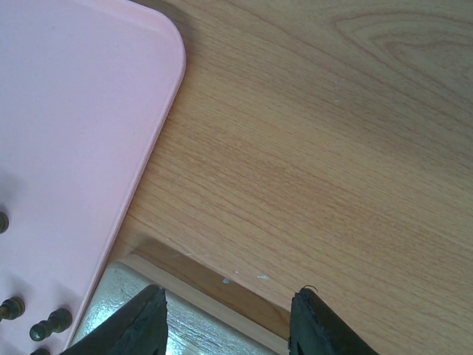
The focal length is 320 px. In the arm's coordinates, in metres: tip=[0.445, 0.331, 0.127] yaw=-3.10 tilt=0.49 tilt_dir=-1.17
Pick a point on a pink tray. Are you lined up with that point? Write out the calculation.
Pink tray: at (76, 78)
Spot straight below the gripper: (264, 247)
Offset right in the picture: about -0.132 m
Offset up in the picture: about 0.117 m
Picture right, in the arm's axes = (cos(yaw), sin(yaw)) = (cos(-3.10), sin(-3.10)) = (-0.999, -0.042)
Picture up, in the arm's axes = (-sin(yaw), cos(yaw)) = (0.042, -0.999)
Move = offset right * picture right + offset up * picture up = -0.132 * (-0.999, -0.042) + 0.117 * (0.042, -0.999) = (0.137, -0.111) m
Target = tip + move = (0.445, 0.331) + (0.137, -0.111) = (0.582, 0.220) m
Distance to move = sqrt(0.137^2 + (-0.111)^2) = 0.176 m
Lined up (within 0.02 m)? 0.176 >= 0.02, so no
